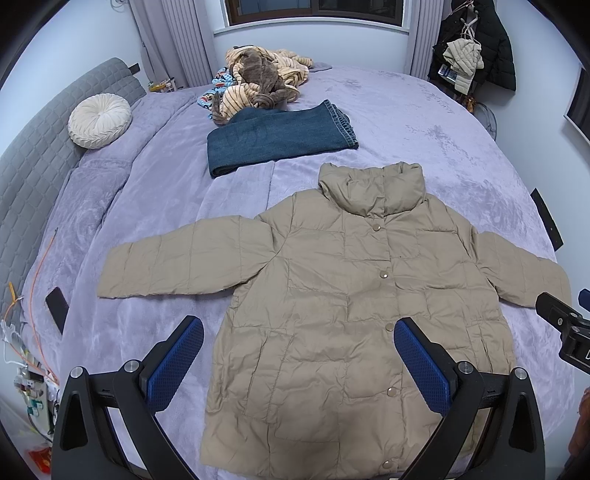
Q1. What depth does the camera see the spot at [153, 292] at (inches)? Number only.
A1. 13.8

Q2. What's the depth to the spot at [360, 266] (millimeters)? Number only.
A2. 372

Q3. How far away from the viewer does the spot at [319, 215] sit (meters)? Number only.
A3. 0.415

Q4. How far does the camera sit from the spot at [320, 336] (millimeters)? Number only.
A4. 305

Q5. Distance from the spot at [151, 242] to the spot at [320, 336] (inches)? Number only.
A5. 15.5

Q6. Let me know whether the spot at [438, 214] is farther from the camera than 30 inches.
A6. no

